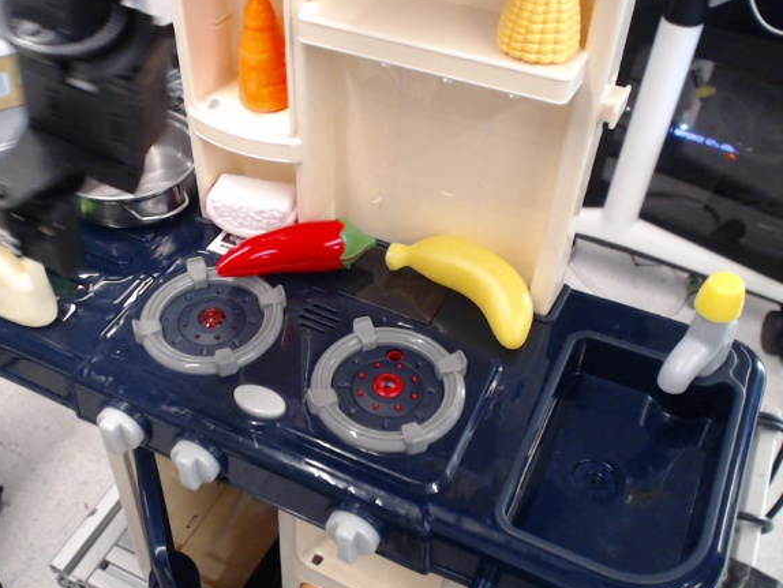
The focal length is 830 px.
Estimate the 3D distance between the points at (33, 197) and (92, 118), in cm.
3.6
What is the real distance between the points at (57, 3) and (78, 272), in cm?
11.8
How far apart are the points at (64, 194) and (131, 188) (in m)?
0.068
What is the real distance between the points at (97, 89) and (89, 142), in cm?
2.7
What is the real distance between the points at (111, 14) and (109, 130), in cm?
3.9
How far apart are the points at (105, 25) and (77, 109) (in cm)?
3.3
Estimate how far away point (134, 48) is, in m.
0.276
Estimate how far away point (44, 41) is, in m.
0.267
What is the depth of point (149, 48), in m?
0.277
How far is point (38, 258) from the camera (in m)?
0.344
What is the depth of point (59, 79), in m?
0.285
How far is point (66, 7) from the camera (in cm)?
26.4
